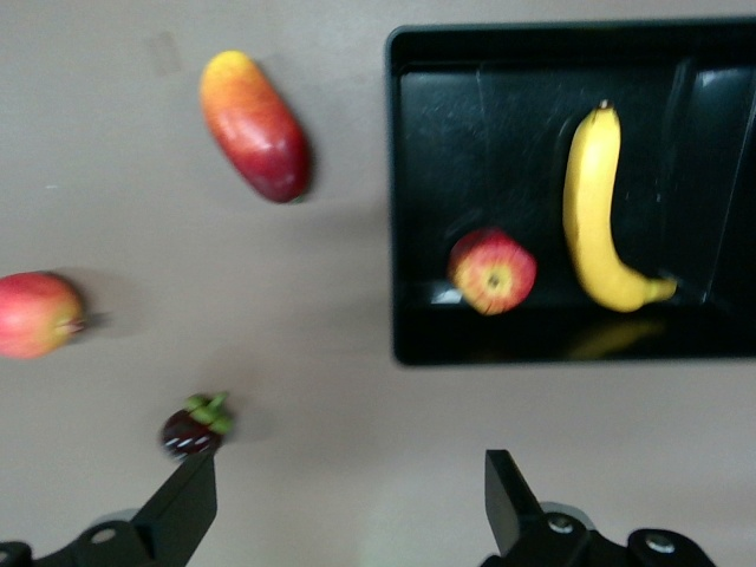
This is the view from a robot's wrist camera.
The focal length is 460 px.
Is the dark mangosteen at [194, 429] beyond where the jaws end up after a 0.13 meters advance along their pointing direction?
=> yes
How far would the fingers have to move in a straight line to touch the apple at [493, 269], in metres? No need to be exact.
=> Roughly 0.25 meters.
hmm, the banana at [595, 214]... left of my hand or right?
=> From what I can see, right.
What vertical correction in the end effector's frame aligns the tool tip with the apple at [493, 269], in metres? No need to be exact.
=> It's 0.06 meters up.
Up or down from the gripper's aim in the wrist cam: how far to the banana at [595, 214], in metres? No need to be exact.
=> I'd say 0.11 meters up.
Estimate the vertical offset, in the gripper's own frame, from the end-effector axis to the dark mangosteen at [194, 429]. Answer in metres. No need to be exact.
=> It's 0.10 meters down.
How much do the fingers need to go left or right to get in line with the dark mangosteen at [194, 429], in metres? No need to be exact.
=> It's 0.18 meters left.
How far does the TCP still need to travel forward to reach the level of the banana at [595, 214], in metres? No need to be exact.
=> Roughly 0.23 meters.
